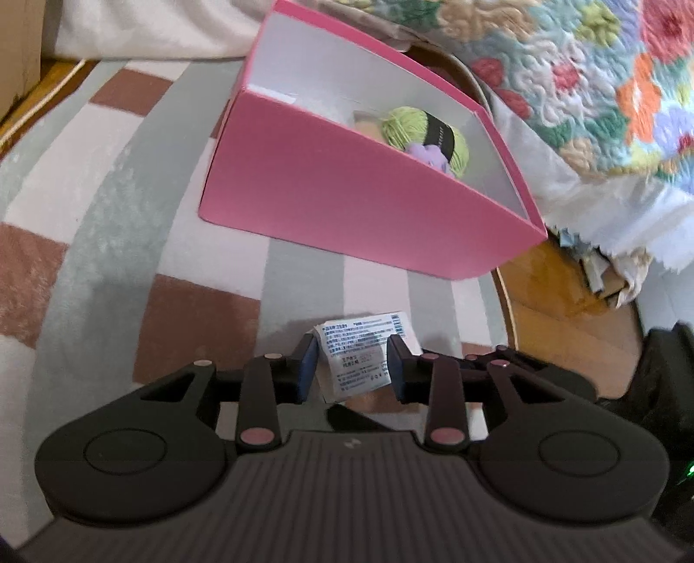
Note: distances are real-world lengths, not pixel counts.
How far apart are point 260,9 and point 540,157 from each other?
1.316 ft

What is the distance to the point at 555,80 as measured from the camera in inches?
11.27

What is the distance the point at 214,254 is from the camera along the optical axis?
19.6 cm

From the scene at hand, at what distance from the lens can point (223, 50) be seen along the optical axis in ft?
0.887

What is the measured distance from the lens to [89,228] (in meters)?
0.152

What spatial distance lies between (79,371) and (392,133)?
0.331m

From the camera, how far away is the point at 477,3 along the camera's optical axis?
0.793 ft

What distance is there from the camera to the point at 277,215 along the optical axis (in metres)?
0.205

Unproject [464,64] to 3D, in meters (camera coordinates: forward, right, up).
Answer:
(0.329, 0.145, 0.256)

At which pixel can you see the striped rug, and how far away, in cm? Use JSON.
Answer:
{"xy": [109, 217], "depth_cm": 16.3}

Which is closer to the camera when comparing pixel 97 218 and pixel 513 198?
pixel 97 218

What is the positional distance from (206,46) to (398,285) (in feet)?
1.029

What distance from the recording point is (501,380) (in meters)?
0.082

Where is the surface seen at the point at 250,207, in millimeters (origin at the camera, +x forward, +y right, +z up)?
(195, -61, 38)

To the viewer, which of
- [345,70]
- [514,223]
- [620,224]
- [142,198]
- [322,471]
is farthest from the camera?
[620,224]

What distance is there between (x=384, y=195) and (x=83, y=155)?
8.65 inches

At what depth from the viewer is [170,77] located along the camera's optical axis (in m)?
0.243

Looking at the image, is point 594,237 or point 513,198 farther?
point 594,237
